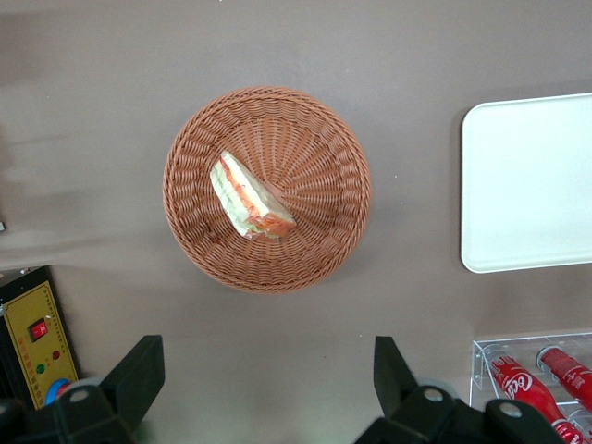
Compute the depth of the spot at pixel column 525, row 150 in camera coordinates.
21.4 in
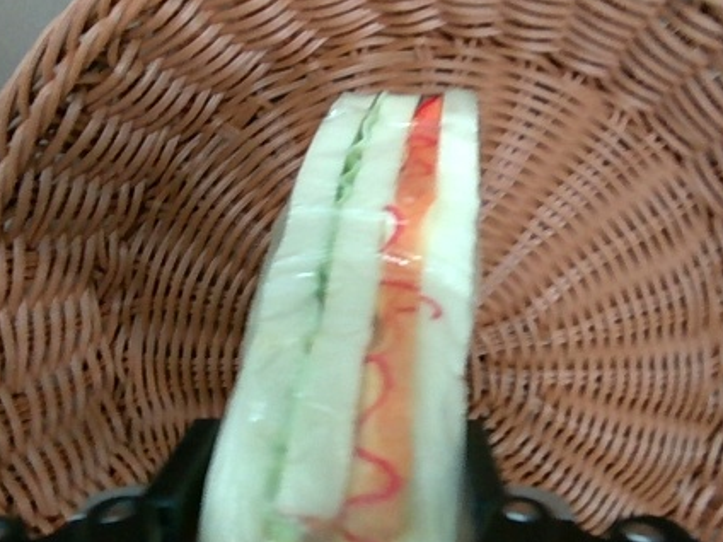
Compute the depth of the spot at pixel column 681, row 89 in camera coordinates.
7.9 in
